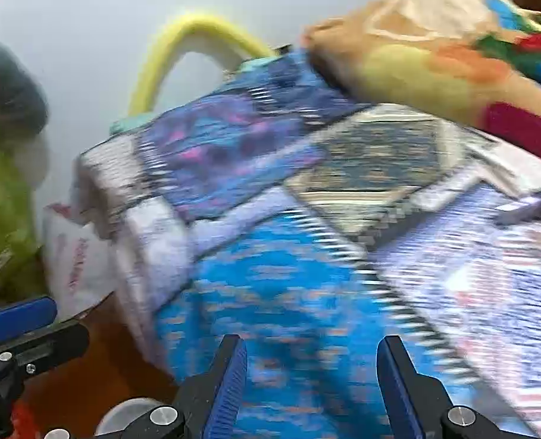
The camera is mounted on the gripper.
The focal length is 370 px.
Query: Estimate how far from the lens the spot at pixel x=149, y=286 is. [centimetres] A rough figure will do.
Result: 37 cm.
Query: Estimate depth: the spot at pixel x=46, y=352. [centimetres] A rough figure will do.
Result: 14 cm.
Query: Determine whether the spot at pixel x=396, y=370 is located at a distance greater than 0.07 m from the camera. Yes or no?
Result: Yes.
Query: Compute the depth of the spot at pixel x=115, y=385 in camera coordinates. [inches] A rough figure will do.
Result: 31 in.
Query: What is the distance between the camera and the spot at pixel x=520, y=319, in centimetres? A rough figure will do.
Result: 23 cm.
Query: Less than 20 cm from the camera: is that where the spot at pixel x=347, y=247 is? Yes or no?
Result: No.
